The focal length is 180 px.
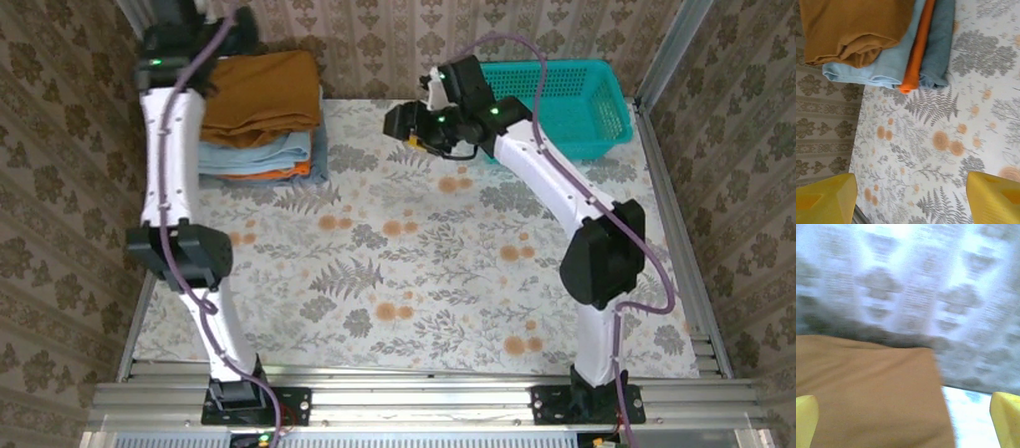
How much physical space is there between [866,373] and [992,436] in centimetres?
37.1

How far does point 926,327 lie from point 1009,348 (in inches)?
7.32

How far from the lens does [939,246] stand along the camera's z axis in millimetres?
245

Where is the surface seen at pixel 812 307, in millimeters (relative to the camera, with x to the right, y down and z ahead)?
(-192, -57, 357)

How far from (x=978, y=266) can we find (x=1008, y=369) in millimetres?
305

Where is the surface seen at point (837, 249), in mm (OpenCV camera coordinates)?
(-103, -127, 259)

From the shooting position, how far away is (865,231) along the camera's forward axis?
0.237 meters

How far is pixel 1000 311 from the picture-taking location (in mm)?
321

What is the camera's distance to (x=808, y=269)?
289 millimetres

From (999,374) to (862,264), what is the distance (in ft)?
1.387

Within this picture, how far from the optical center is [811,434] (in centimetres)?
8.4

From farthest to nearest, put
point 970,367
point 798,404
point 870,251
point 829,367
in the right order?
1. point 970,367
2. point 829,367
3. point 870,251
4. point 798,404

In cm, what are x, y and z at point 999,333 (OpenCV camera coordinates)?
(18.0, -0.5, 36.4)

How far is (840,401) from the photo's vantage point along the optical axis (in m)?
0.296

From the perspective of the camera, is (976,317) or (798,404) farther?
(976,317)

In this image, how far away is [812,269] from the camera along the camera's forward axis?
0.289m

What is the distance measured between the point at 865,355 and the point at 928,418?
165mm

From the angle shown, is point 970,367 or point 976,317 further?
point 970,367

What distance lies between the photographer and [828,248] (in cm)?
25.9

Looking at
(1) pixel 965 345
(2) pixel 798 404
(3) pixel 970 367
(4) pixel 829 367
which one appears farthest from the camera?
(3) pixel 970 367

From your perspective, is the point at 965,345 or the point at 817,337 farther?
the point at 965,345

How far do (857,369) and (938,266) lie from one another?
0.223 metres

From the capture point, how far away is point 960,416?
1.589 ft
